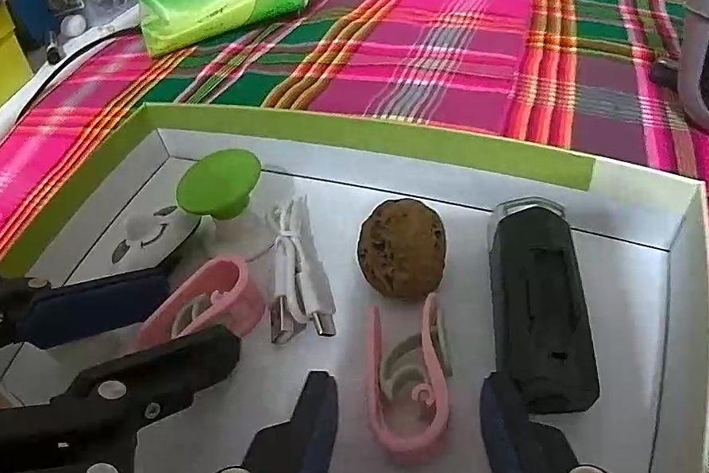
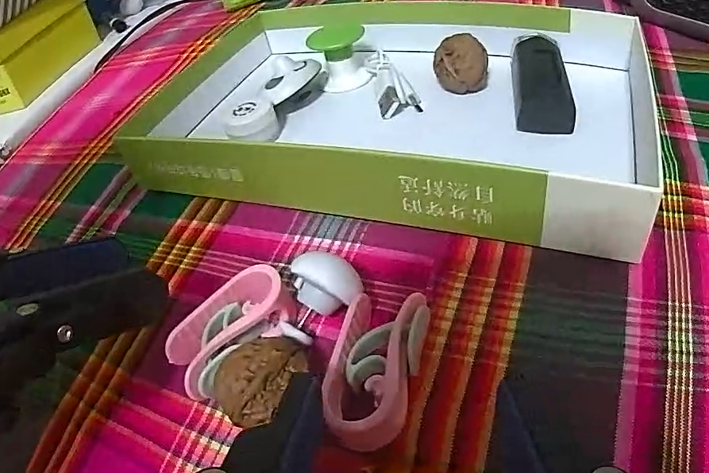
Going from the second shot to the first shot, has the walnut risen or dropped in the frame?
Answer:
dropped
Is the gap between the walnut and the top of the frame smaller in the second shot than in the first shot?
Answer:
yes
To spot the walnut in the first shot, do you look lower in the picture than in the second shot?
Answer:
yes
